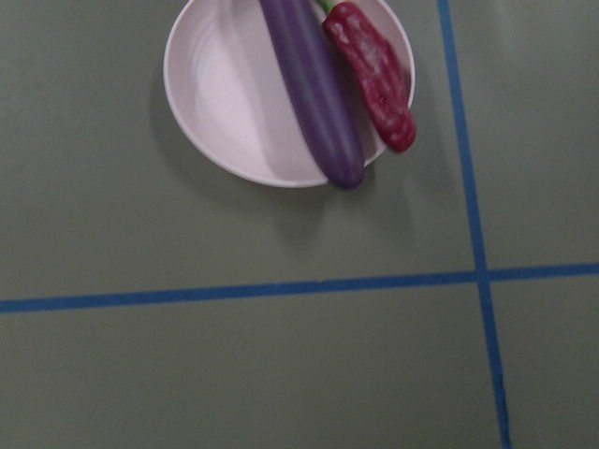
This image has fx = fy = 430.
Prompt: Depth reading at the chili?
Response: 32.7 cm.

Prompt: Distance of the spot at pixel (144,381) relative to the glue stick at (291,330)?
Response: I can't find the glue stick in this picture.

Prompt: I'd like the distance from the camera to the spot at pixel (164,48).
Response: 37.2 cm.

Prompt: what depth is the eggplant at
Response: 31.5 cm.

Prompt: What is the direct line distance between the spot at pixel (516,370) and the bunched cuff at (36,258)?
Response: No bunched cuff in view, so I can't say.

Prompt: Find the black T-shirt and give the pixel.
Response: I don't see the black T-shirt anywhere in the frame.

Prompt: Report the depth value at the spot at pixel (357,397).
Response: 33.6 cm.

